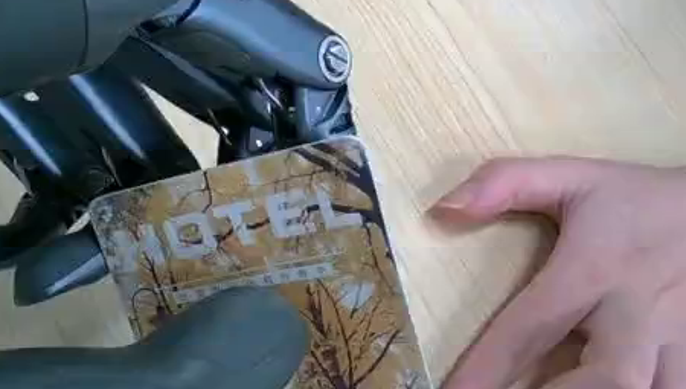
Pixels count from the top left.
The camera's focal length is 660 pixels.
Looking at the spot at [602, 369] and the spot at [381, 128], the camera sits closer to the spot at [602, 369].
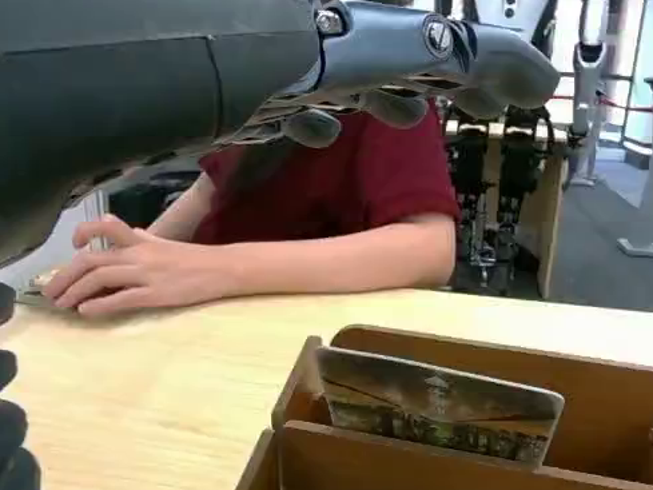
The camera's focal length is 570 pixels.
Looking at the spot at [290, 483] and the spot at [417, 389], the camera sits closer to the spot at [417, 389].
